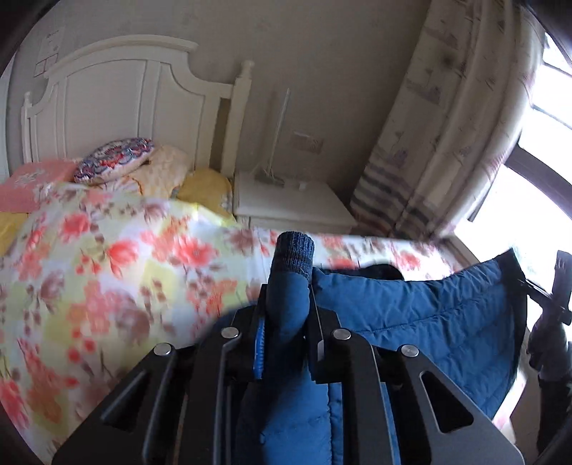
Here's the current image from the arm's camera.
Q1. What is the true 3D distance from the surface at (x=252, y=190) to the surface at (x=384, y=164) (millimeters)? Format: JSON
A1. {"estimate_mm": 594}

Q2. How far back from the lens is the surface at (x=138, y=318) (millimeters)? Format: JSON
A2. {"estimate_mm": 202}

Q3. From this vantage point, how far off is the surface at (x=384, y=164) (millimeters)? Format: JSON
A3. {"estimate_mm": 879}

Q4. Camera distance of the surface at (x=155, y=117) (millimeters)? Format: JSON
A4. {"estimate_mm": 760}

